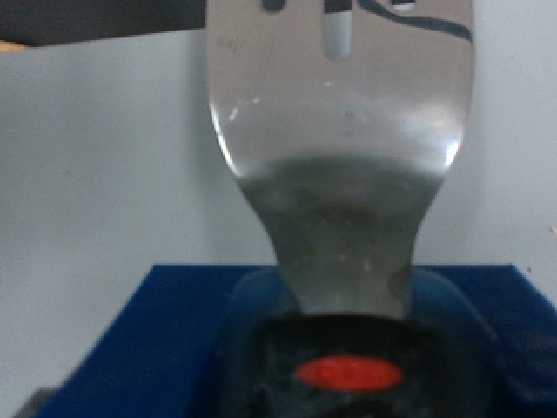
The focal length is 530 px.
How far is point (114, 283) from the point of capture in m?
0.120

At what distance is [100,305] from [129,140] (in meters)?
0.043

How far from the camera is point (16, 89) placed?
5.72 inches

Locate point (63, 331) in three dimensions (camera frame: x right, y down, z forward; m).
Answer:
(-0.048, 0.027, 0.115)

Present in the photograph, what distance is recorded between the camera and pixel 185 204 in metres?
0.127

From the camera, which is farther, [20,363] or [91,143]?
[91,143]

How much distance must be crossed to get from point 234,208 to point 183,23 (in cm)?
31.3

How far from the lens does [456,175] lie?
0.420 ft

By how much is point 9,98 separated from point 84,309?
6.6 centimetres

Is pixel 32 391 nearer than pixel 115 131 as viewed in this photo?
Yes

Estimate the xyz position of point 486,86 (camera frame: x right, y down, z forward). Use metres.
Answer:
(0.052, -0.032, 0.139)

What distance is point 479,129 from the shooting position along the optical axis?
0.134 meters

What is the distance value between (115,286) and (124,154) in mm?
35

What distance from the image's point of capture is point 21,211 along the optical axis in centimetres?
12.9

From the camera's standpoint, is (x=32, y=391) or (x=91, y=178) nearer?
(x=32, y=391)

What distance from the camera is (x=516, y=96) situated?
13.8cm

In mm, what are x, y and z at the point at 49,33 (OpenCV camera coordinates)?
(-201, -147, 453)

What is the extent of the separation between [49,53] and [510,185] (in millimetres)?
127

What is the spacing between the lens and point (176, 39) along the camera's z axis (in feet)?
0.493

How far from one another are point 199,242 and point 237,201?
0.013 metres

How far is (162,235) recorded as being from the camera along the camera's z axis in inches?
4.88
